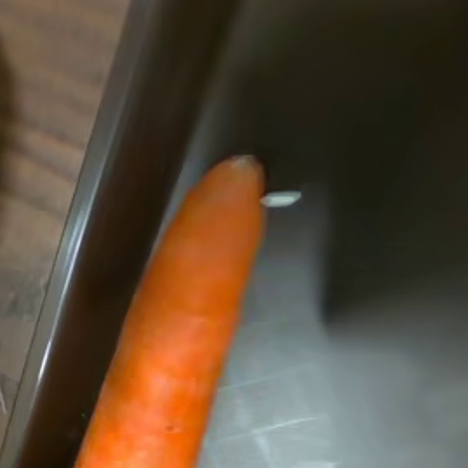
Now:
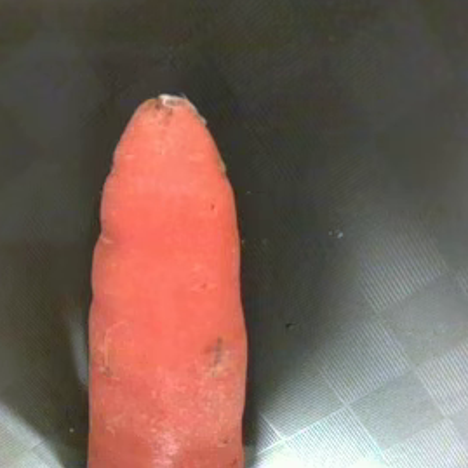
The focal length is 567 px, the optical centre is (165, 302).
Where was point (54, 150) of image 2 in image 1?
[381, 231]
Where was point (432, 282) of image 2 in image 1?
out of view
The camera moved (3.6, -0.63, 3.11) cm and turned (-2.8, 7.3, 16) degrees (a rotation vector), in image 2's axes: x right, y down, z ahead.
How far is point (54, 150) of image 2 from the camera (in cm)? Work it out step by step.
Same point in image 1: (381, 231)
Lens distortion: small
With the camera's turn undone = (381, 231) rotated by (2.8, -7.3, -16) degrees = (274, 160)
Shift in x = 274 - 54 = 220 px
Pixels from centre = 274 - 165 = 109 px
Depth = (focal length · move right - pixels from centre · move ahead) / shift = (567 · 3.6 - 109 · 3.11) / 220 = (2041.2 - 338.99) / 220 = 1702.21 / 220 = 7.7 cm
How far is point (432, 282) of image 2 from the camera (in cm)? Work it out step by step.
Same point in image 1: out of view, so can't triangulate
Depth by eye ≈ 8.3 cm
